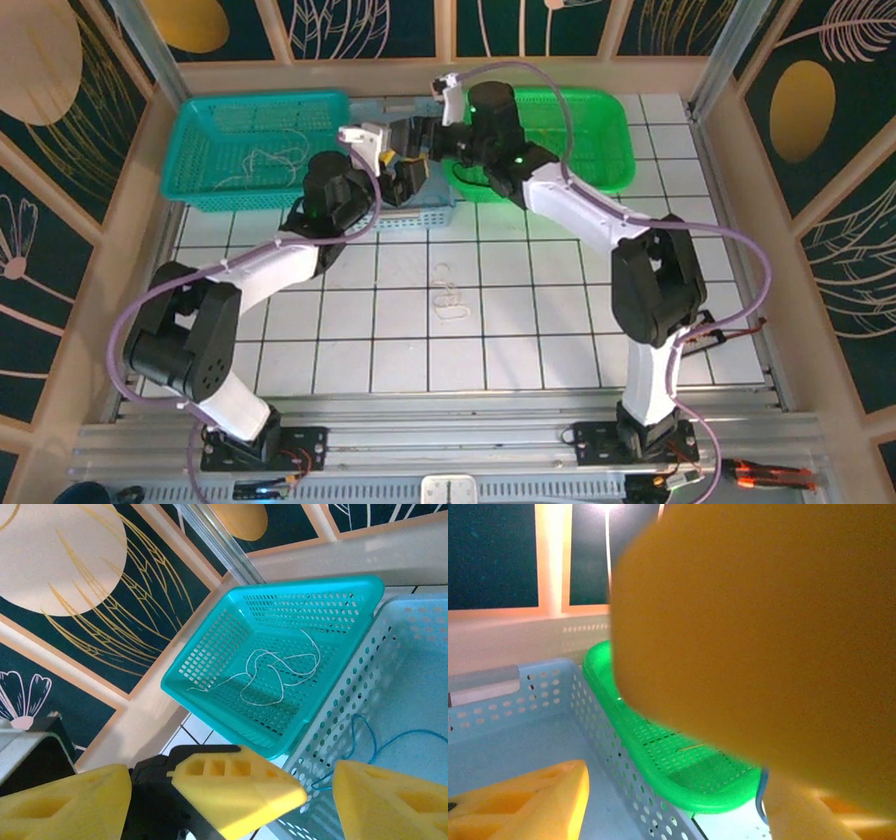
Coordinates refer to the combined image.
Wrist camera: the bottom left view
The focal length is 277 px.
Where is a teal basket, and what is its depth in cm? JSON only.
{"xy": [210, 668], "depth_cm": 59.6}
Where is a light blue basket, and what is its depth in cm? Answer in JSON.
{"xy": [351, 707], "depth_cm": 32.6}
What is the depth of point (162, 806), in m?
0.144
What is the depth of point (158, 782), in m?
0.135
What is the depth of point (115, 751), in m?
0.638
